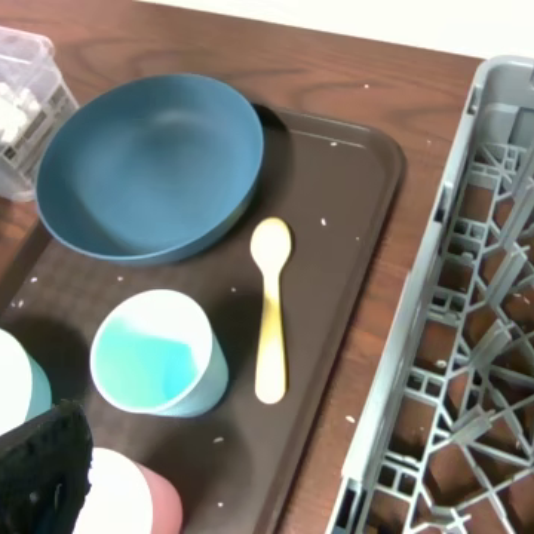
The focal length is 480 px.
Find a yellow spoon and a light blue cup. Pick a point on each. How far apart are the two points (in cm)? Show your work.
Yellow spoon: at (270, 245), depth ≈ 41.2 cm
Light blue cup: at (159, 362), depth ≈ 33.9 cm
Gap in the image plane ≈ 11.1 cm
Depth gap = 41.2 − 33.9 = 7.3 cm
Total distance = √(gap in the image plane² + depth gap²) = √(11.1² + 7.3²) = 13.3 cm
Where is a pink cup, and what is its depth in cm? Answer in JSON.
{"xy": [132, 502], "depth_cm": 25.6}
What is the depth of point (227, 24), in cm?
56.0
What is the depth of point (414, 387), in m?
0.349
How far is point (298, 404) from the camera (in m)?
0.353
